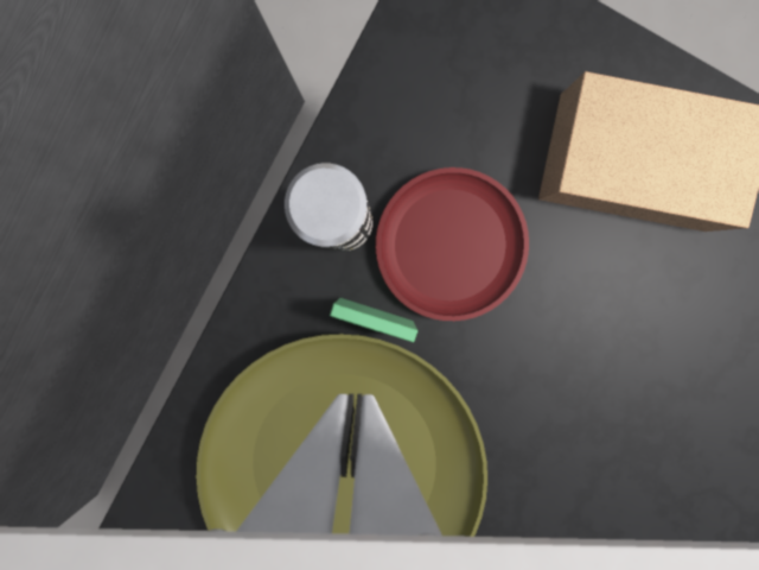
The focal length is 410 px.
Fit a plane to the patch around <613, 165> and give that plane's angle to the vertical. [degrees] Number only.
90
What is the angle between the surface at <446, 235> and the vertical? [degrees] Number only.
90
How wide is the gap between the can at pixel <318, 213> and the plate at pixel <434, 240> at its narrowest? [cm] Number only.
0.6
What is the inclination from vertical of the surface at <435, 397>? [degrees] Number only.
64
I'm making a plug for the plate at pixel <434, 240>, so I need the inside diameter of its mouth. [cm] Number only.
13.2
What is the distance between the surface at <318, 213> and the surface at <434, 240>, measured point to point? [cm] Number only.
16.0
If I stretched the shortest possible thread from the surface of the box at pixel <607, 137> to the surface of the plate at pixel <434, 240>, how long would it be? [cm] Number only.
2.4
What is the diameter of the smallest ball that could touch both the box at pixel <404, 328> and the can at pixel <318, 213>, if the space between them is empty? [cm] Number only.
4.5
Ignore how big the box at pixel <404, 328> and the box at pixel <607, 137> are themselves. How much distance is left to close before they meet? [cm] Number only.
16.6
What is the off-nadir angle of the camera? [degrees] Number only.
3
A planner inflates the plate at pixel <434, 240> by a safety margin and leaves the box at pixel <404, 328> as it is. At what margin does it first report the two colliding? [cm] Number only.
1.0
